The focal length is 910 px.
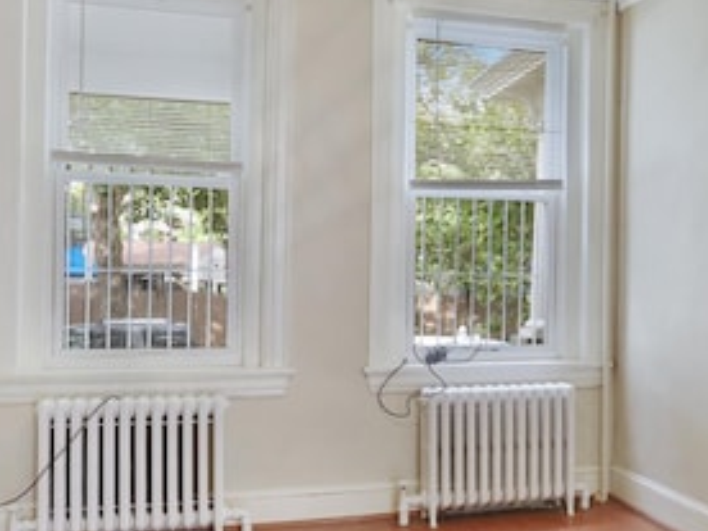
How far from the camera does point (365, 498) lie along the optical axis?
446cm

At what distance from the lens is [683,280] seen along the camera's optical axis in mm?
3968

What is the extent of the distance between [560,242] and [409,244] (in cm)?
83

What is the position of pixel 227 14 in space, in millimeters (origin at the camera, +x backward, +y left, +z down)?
(-4501, 566, -1177)

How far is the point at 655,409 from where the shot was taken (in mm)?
4216

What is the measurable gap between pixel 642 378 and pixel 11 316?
2.89 m

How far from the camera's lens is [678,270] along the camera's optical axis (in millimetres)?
4015

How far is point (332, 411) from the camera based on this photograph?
4441mm

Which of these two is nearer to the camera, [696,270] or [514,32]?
[696,270]

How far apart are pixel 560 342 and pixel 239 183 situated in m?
1.80

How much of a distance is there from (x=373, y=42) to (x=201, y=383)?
5.91ft

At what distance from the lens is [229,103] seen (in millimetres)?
4475

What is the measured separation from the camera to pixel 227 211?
448 cm

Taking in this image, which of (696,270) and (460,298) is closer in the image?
(696,270)

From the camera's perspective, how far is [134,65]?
4.43 metres

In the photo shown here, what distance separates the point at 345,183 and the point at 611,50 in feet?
5.14

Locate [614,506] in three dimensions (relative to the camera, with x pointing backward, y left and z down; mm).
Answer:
(-4468, -1333, 1243)

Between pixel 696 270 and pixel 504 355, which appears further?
pixel 504 355

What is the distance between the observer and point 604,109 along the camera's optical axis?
183 inches

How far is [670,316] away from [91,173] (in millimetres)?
2724

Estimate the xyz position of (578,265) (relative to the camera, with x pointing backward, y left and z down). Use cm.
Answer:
(-467, -119, 0)
